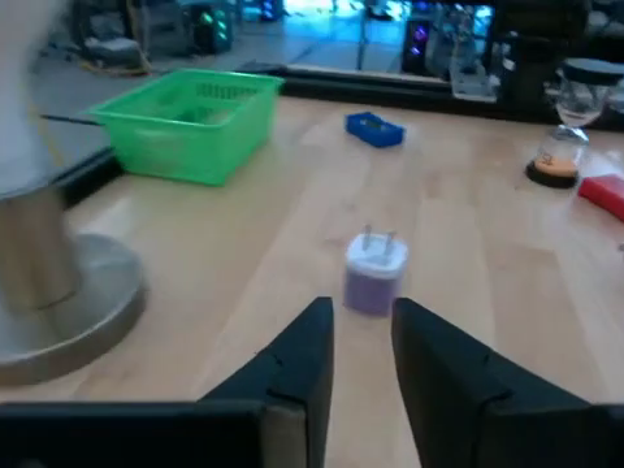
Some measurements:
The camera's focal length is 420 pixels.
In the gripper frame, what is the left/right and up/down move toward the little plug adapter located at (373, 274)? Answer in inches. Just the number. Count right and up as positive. 0.6, -1.4
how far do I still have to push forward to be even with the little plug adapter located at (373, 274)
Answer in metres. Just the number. 0.099
